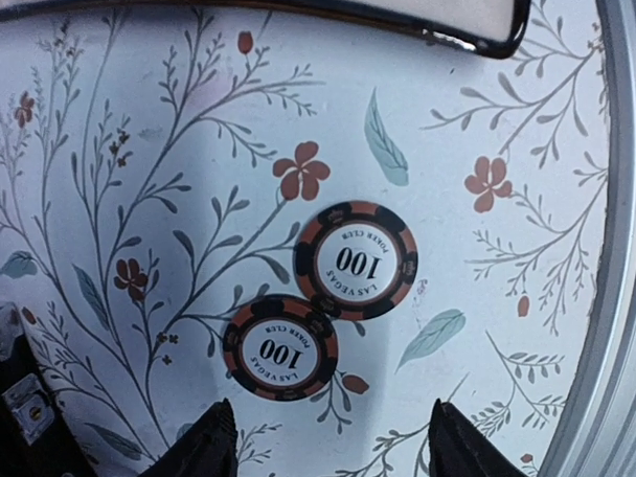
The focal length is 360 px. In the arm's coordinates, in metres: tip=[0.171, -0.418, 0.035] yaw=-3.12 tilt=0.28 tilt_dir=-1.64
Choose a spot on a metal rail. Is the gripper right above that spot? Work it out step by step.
Metal rail: at (628, 257)
Where the gripper would land: (330, 369)
Gap right in the picture ~ 0.129 m
Gap up in the picture ~ 0.039 m
Picture right, in the arm's axes = (cos(yaw), sin(yaw)) = (cos(-3.12), sin(-3.12)) = (-1.000, -0.022)
Picture up, in the arm's axes = (-sin(yaw), cos(yaw)) = (0.022, -1.000)
Move = gap right * picture right + gap up * picture up = 0.129 * (-1.000, -0.022) + 0.039 * (0.022, -1.000) = (-0.128, -0.042) m
Goal = tip + move = (0.171, -0.418) + (-0.128, -0.042) = (0.043, -0.460) m
Length of the move = sqrt((-0.128)**2 + (-0.042)**2) = 0.135 m
Lined up (within 0.02 m)? 0.135 >= 0.02, so no
